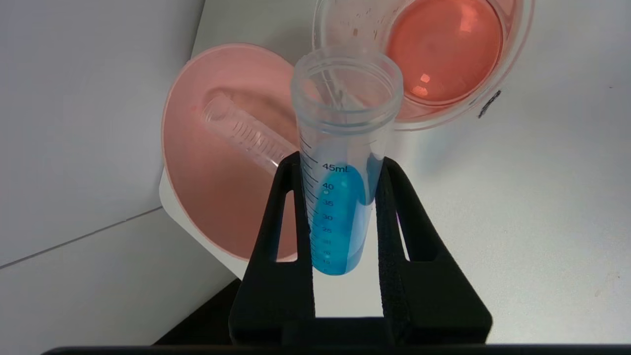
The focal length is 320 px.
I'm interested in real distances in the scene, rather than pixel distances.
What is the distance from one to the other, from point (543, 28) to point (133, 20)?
28.1 centimetres

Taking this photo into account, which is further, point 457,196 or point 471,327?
point 457,196

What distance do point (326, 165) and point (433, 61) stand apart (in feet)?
0.50

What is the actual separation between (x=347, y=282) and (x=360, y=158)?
22.1 centimetres

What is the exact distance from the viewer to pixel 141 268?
451mm

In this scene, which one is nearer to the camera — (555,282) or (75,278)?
(555,282)

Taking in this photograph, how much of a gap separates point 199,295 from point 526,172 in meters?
0.70

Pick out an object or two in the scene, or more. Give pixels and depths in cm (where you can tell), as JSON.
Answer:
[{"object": "beaker", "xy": [448, 53]}, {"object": "empty clear tube", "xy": [241, 133]}, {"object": "pink bowl", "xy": [196, 172], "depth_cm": 26.6}]

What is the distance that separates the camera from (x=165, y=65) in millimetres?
292

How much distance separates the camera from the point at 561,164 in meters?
0.20

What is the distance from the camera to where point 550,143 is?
19.6 cm

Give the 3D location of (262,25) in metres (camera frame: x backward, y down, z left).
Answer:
(-0.266, -0.126, 0.042)

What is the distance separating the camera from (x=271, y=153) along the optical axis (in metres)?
0.26

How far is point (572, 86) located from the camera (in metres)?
0.18

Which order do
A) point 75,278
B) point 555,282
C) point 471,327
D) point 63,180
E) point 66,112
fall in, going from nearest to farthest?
point 471,327 < point 555,282 < point 66,112 < point 63,180 < point 75,278

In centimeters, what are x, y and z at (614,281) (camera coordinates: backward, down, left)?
(-19.9, 6.7, -19.0)

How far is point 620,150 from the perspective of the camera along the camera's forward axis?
18.2 cm

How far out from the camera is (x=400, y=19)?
0.21m
